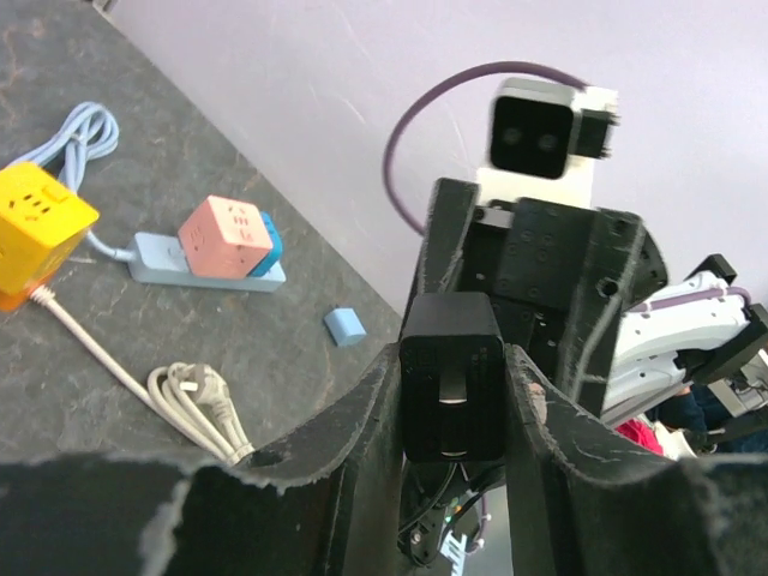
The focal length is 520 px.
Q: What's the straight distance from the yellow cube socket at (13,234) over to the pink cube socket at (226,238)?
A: Around 170 mm
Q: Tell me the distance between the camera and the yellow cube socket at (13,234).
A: Around 343 mm
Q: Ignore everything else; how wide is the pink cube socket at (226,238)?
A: Around 80 mm
